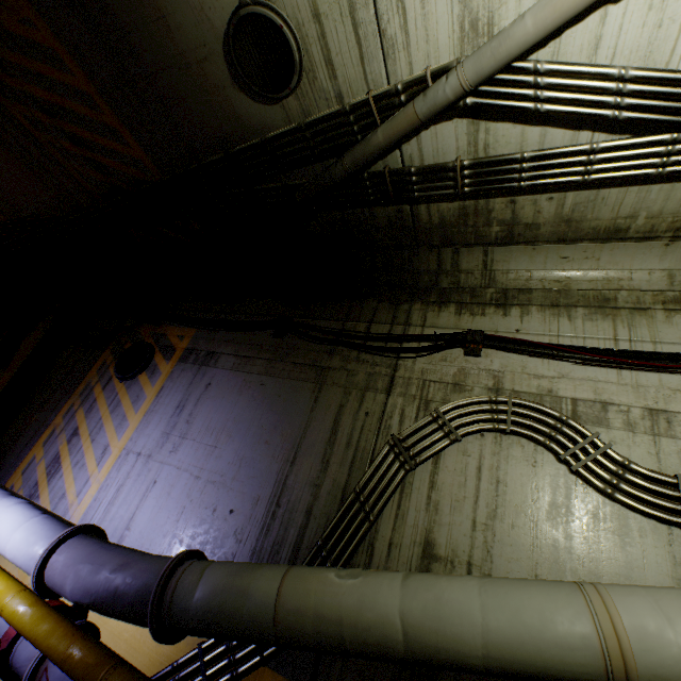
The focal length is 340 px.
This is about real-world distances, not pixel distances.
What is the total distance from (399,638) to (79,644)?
2.74m

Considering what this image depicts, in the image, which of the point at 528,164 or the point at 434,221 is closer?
the point at 528,164

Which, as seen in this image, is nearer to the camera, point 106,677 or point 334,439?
point 106,677

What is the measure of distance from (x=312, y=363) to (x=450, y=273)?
2.49m

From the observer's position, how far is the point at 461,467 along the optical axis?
3.67 metres

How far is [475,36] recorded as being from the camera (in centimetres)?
299

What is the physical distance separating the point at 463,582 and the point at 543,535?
1.38 meters

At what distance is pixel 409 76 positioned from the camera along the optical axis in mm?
3381

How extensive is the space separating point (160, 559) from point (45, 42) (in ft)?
20.1

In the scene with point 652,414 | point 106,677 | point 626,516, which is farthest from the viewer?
point 652,414

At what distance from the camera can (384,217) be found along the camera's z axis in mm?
4891

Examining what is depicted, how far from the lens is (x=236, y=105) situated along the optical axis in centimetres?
417

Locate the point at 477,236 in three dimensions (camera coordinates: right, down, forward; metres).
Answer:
(1.88, -1.43, 4.69)

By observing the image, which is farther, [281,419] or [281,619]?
[281,419]

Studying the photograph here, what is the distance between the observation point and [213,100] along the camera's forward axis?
4203 millimetres

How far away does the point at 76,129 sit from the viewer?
526cm

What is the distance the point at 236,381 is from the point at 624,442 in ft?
16.0

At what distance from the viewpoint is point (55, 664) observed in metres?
2.83

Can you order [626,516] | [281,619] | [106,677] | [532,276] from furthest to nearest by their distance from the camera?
[532,276]
[626,516]
[106,677]
[281,619]

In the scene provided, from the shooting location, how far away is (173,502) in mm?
4508

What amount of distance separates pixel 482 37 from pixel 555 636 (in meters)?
4.45

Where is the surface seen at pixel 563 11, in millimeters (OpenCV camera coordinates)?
(1650, -2437, 2520)

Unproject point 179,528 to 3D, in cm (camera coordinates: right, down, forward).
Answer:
(-203, 236, 429)
